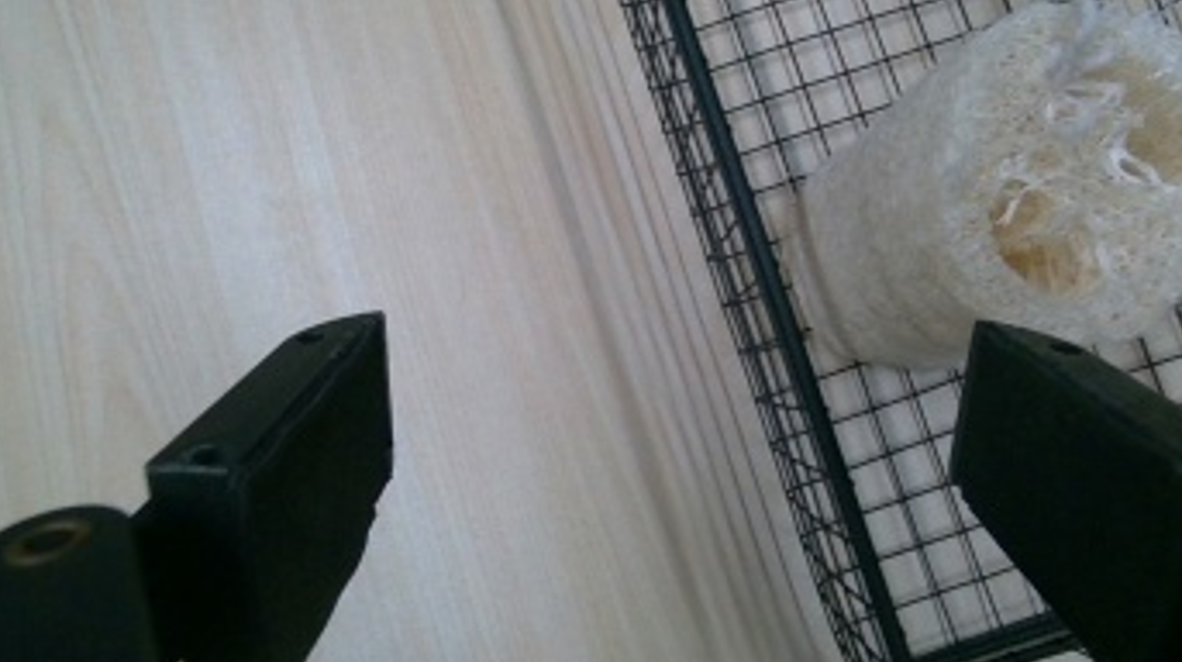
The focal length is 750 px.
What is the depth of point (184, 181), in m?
0.22
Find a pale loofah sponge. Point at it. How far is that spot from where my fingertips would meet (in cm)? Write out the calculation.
Where the fingertips would meet: at (657, 343), depth ~ 11.2 cm
Pale loofah sponge: at (1018, 205), depth ~ 13.3 cm
Ahead = object depth - fingertip depth = 13.3 - 11.2 = 2.1 cm
Right of the fingertips ~ 6.6 cm
Down from the fingertips ~ -2.3 cm
Distance = sqrt(ahead**2 + right**2 + down**2) = sqrt(2.1**2 + 6.6**2 + (-2.3)**2) = 7.3 cm
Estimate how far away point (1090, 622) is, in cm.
7.2
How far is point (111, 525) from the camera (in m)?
0.06
